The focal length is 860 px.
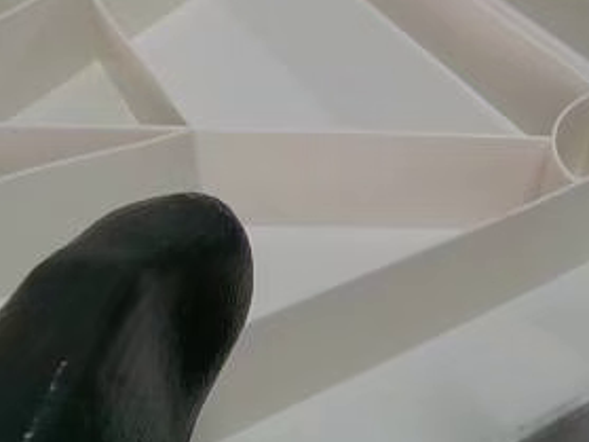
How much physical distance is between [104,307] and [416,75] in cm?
22.8

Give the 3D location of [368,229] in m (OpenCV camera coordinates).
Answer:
(0.020, 0.002, 0.232)

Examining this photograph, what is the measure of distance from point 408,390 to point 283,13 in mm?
186

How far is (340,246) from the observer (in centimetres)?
22.7

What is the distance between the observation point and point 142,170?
0.738 ft

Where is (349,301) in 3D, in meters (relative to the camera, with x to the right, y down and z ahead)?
(0.011, 0.016, 0.175)

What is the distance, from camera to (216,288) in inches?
3.70

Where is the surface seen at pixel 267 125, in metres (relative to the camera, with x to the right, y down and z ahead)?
(-0.008, -0.029, 0.267)

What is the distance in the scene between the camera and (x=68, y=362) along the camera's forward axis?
0.067m

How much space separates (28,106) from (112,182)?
0.070m

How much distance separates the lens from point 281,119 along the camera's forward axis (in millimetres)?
269

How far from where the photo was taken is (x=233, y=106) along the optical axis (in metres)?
0.274

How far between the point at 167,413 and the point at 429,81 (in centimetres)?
22.0

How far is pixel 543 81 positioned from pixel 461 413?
0.126 m

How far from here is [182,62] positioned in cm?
29.6

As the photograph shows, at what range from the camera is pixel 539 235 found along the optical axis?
7.64 inches

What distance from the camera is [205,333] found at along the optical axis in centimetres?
9.2

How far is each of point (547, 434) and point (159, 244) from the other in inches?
4.12
